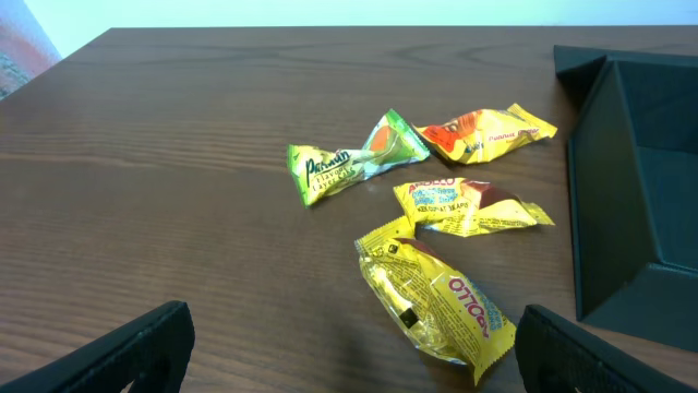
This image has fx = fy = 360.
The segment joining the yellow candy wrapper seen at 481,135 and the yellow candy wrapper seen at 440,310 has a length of 17.1 centimeters.
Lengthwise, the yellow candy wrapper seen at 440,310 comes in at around 10.5 centimeters.
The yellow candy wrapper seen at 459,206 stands 2.7 centimeters high.
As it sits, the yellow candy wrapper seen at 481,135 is 3.6 centimeters tall.
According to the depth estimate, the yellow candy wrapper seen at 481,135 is 31.1 centimeters from the camera.
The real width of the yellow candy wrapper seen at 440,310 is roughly 5.0 centimeters.
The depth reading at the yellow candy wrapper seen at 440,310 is 20.5 centimeters.
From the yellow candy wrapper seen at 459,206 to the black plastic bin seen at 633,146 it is 11.0 centimeters.
